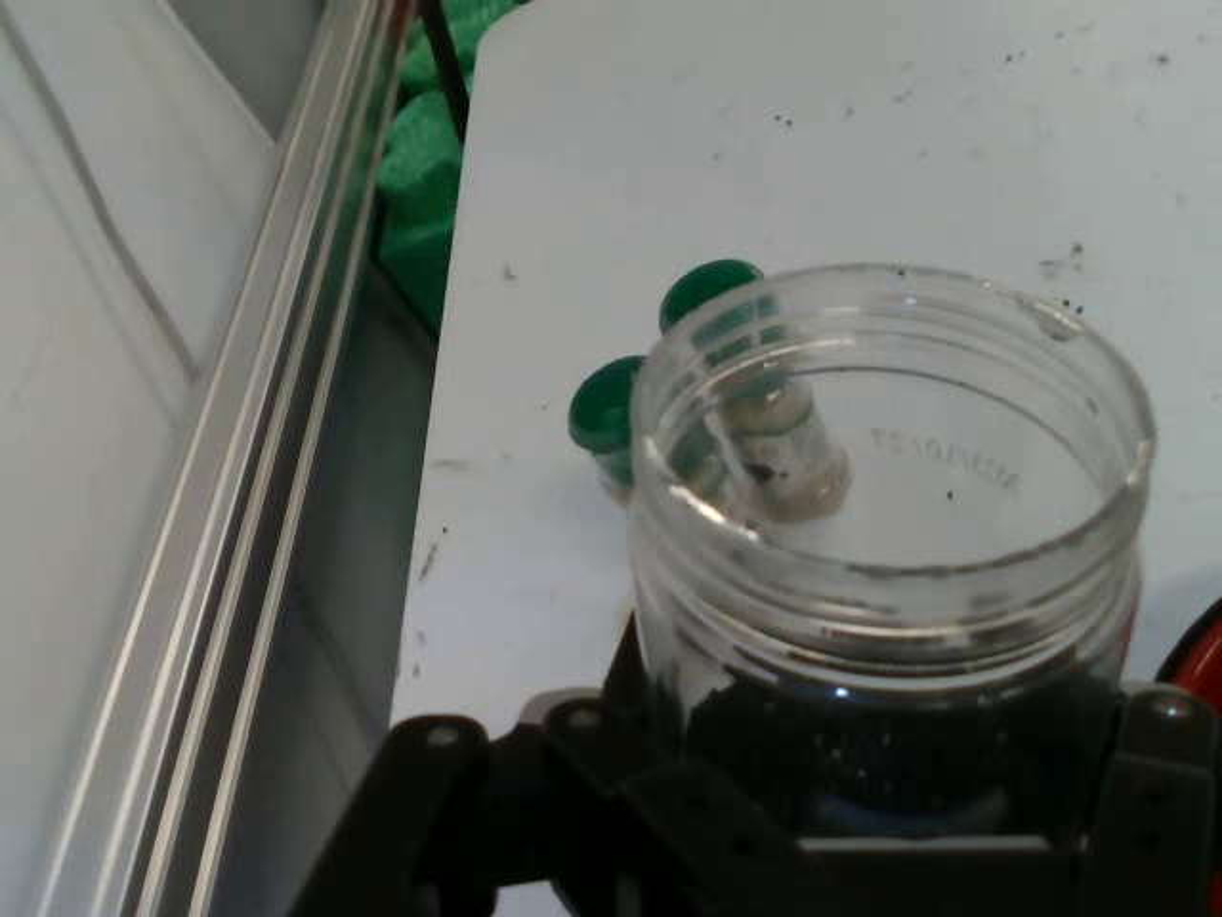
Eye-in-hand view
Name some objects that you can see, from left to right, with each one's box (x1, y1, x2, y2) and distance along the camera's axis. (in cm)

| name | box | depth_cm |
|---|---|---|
| green capped vial | [569, 355, 643, 502] | 35.0 |
| red and black object | [1157, 600, 1222, 917] | 27.2 |

